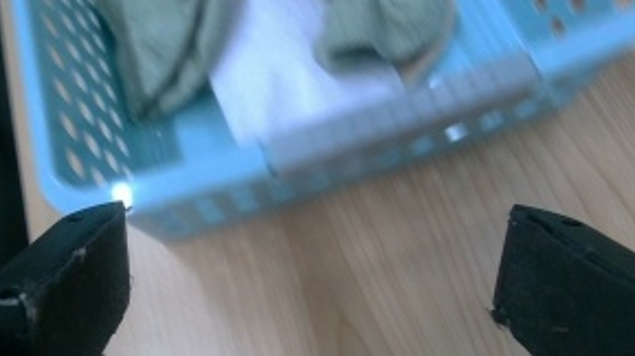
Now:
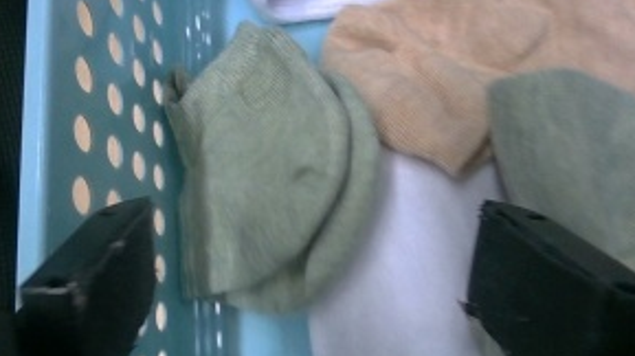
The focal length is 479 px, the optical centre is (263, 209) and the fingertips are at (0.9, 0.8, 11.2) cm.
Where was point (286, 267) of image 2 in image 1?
[187, 51]
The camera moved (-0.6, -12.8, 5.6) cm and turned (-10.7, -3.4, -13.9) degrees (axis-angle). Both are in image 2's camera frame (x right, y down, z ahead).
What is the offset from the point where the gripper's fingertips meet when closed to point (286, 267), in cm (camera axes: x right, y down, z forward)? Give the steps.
Match in image 1: (187, 51)
Lens distortion: small
Without the rotation = (187, 51) rotated by (10.7, 3.4, 13.9) degrees = (265, -66)
Shift in y = -66 - 267 = -333 px
Pixels from centre = -66 - 209 = -275 px
Depth = (focal length * move down - pixels from centre * move ahead) / shift = (479 * (-12.8) - (-275) * 5.6) / (-333) = (-6131.2 - (-1540)) / (-333) = -4591.2 / (-333) = 13.8 cm
Right of the camera = (x - centre x) * depth / focal length = (286 - 263) * 13.8 / 479 = 0.7 cm
Down from the camera = (y - centre y) * depth / focal length = (267 - 209) * 13.8 / 479 = 1.7 cm
Offset = (right, down, depth) - fingertips = (0.7, 1.7, 13.8) - (0.9, 0.8, 11.2) = (-0.2, 0.9, 2.6) cm
Is that point where the fingertips would close? no
